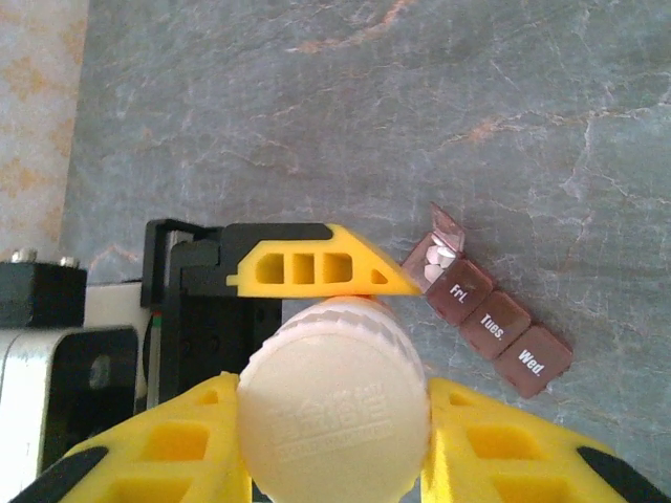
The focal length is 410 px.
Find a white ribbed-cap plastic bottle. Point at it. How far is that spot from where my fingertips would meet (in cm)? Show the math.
Where the fingertips would meet: at (341, 402), depth ≈ 9.3 cm
White ribbed-cap plastic bottle: at (333, 402), depth ≈ 7.8 cm
Forward = object depth − fingertip depth = 7.8 − 9.3 = -1.5 cm
Right of the fingertips ≈ -0.1 cm
Down from the fingertips ≈ -0.5 cm
Distance = √(forward² + right² + down²) = √((-1.5)² + (-0.1)² + (-0.5)²) = 1.6 cm
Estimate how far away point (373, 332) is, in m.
0.080
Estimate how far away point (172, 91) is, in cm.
44.0
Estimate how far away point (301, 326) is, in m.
0.081
